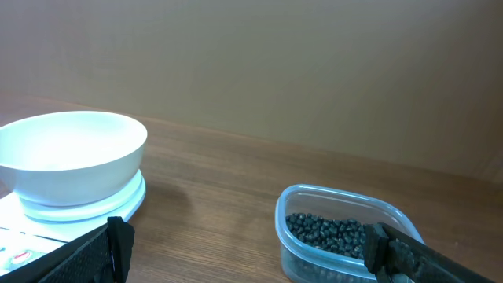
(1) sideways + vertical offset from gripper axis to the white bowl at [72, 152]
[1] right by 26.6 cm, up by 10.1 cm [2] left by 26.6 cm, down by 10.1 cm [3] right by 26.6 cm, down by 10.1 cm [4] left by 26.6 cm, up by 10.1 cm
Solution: [2]
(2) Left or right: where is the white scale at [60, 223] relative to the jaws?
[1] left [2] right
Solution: [1]
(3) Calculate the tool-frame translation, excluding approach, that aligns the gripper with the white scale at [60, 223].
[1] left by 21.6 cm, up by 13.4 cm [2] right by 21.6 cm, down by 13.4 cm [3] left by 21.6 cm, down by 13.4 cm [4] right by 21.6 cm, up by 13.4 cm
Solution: [3]
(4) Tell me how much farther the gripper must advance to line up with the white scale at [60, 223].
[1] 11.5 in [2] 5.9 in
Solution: [2]
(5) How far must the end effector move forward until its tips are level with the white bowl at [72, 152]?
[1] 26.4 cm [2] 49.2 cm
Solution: [1]
